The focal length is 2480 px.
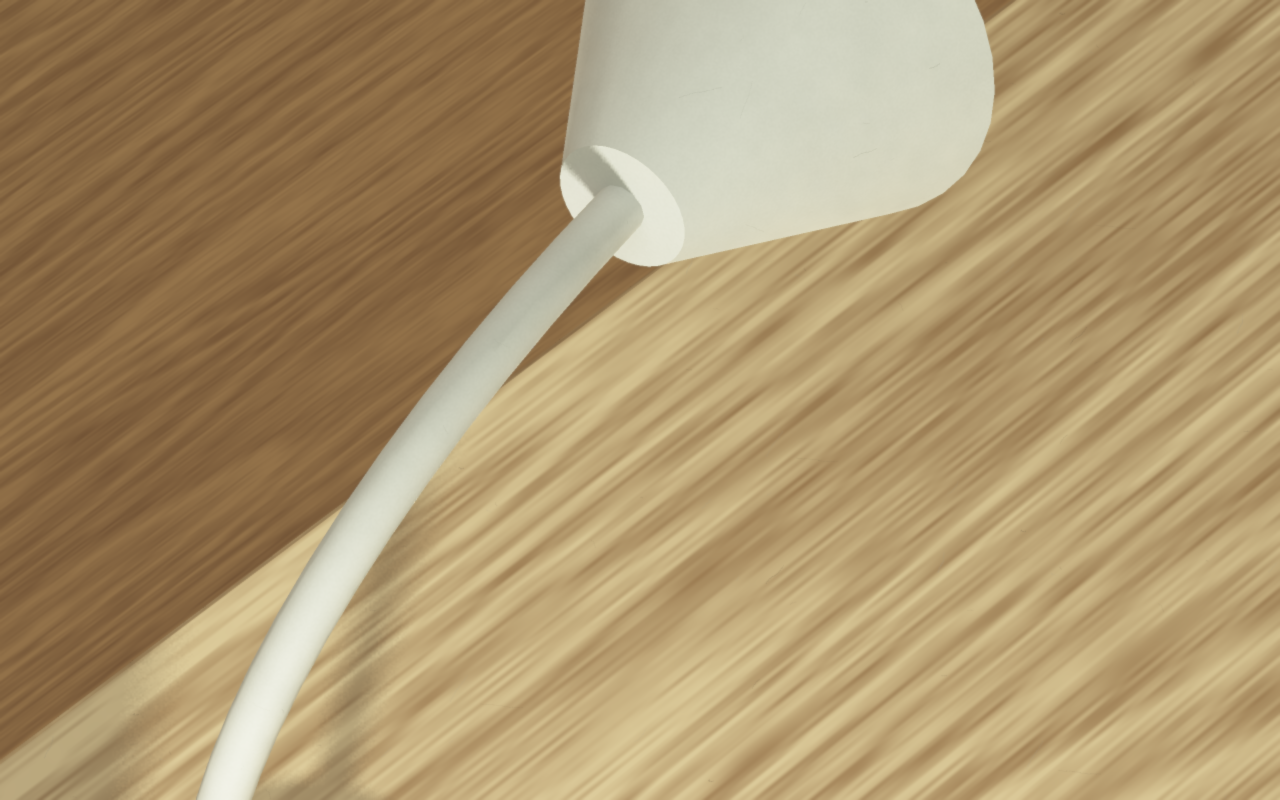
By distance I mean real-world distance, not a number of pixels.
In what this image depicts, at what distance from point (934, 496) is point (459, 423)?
0.451m

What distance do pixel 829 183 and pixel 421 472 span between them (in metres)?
0.145

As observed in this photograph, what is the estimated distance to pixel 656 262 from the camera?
679mm

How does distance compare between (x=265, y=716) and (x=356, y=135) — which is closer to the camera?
(x=265, y=716)

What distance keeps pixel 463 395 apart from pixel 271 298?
3.976 feet

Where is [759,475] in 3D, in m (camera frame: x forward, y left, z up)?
(1.048, -0.050, -0.032)

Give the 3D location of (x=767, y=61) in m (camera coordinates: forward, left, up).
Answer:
(0.662, -0.034, 0.090)

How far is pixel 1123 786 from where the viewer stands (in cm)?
101.2

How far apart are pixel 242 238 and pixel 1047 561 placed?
3.075 ft

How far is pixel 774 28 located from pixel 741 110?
24mm

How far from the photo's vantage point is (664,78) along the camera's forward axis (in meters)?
0.661

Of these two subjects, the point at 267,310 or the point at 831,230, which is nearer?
the point at 831,230

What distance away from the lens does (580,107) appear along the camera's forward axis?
2.217 feet

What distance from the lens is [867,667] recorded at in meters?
1.026

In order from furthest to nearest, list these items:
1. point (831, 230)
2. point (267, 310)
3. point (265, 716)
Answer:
1. point (267, 310)
2. point (831, 230)
3. point (265, 716)

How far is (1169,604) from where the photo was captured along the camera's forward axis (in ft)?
3.387

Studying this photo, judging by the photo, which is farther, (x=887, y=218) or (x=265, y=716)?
(x=887, y=218)

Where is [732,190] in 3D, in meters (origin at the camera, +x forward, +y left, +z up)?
(0.665, -0.025, 0.056)

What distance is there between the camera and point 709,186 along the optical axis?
0.661m

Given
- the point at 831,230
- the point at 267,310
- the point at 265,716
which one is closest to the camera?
the point at 265,716

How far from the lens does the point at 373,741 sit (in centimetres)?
101.8

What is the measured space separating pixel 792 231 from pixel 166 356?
3.839ft

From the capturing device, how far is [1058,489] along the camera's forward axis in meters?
1.046
